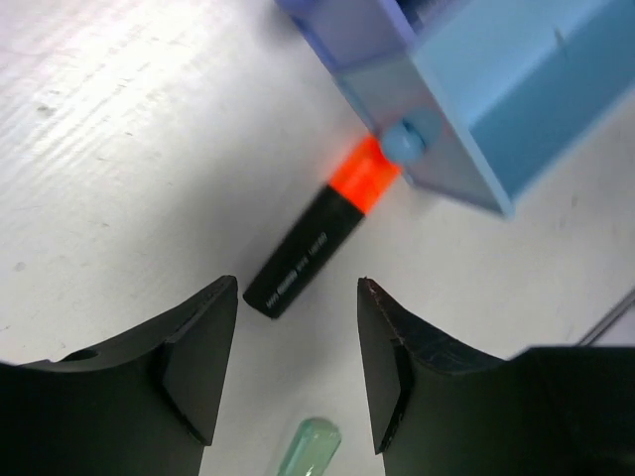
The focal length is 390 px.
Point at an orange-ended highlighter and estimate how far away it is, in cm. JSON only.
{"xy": [367, 174], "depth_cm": 19.2}
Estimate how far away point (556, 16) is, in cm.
20.8
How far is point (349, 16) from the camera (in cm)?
13.4
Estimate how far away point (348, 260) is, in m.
0.22
